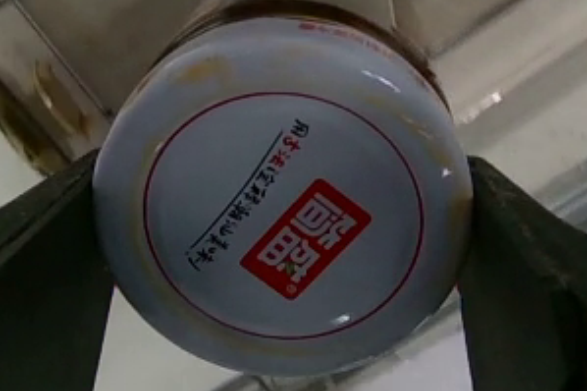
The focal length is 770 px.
grip width for the white-red lid: 5.8 cm
the white-red lid z-depth: 11.5 cm
